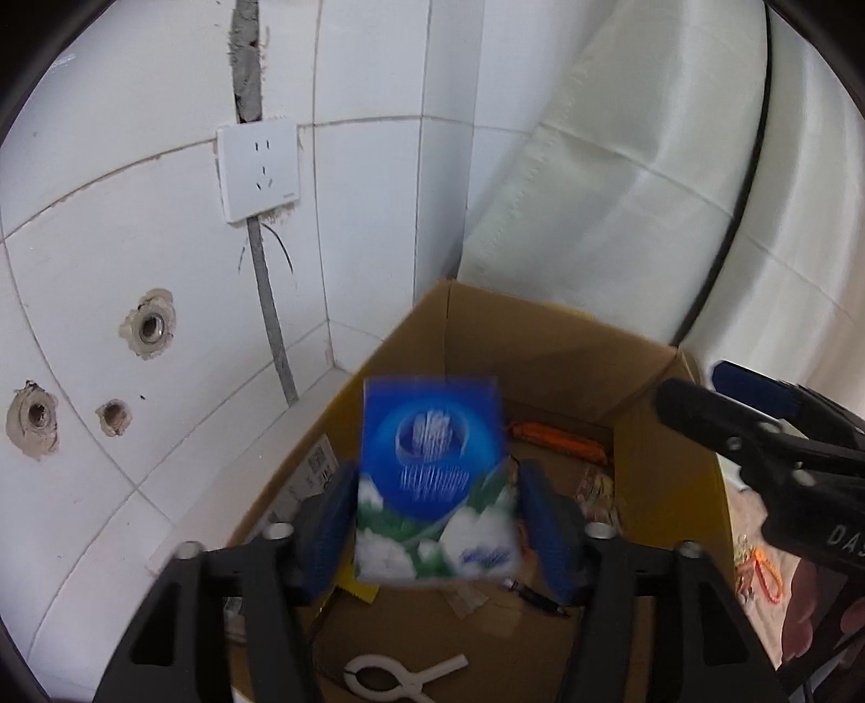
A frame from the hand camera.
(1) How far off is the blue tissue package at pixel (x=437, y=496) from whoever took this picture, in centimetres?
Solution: roughly 10.2 centimetres
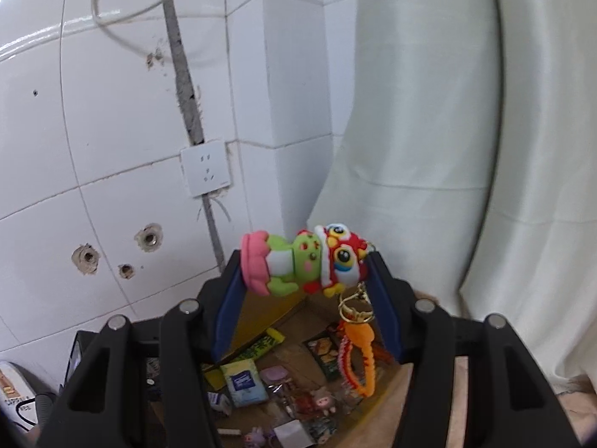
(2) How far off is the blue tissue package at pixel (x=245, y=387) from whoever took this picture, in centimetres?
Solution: roughly 28.8 centimetres
